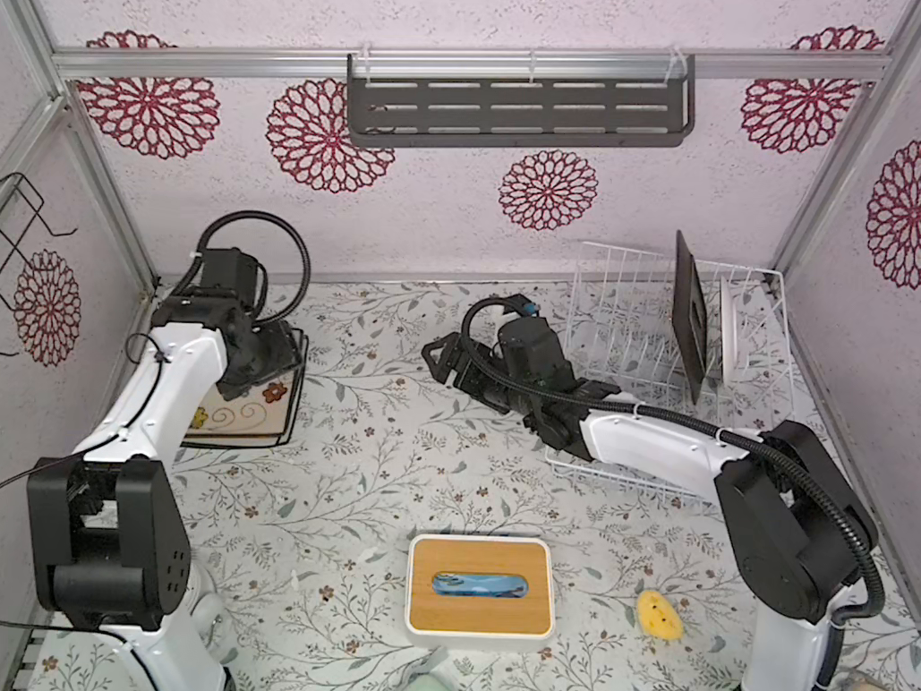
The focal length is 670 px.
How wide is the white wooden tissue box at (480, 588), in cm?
12.6
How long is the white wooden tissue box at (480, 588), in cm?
18.5
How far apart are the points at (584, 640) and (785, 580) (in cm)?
39.6
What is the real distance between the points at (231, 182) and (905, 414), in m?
1.102
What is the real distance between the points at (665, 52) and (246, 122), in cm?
62.7
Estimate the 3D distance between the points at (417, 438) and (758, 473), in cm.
58.6
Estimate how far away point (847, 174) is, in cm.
107.6
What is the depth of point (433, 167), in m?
1.107
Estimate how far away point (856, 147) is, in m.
1.035
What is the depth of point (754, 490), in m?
0.502
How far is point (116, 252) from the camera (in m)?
1.179
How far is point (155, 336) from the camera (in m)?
0.613
